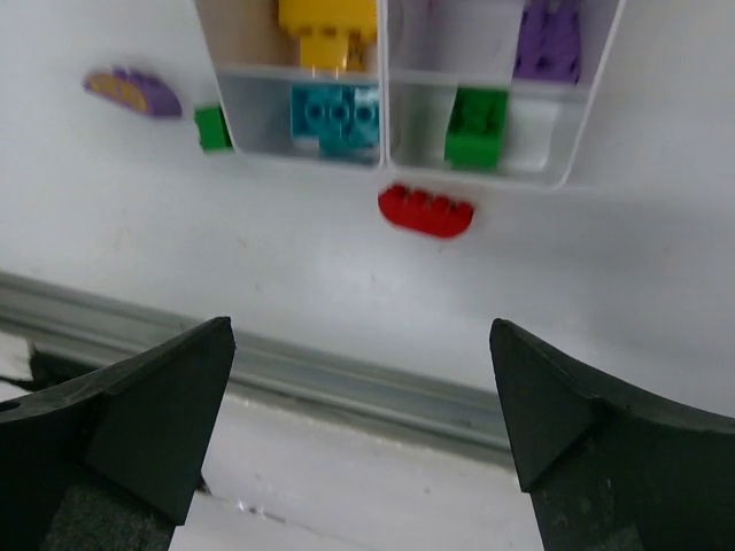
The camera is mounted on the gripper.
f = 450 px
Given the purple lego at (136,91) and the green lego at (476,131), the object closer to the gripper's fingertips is the green lego.
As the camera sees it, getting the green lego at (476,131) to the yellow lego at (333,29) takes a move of 0.08 m to the left, 0.06 m up and 0.01 m forward.
